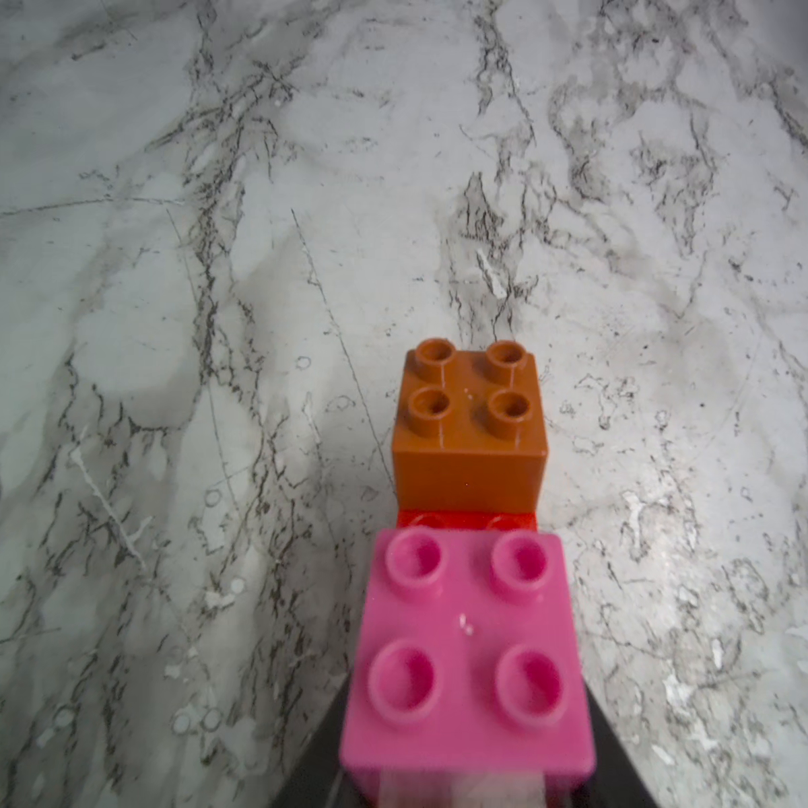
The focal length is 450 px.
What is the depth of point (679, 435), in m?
0.155
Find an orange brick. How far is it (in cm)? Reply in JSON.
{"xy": [469, 442], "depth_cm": 8.7}
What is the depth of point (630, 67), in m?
0.231
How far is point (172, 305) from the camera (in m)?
0.163
